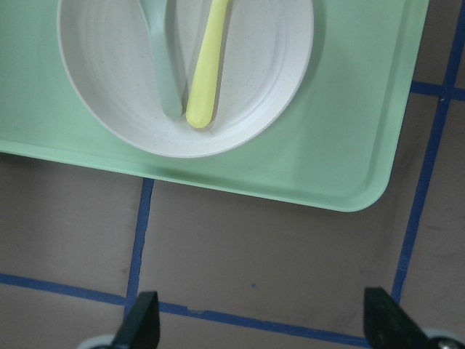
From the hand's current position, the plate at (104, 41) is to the left.
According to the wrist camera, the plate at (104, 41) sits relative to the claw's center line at 6.1 inches up.
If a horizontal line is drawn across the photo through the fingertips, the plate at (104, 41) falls above it.
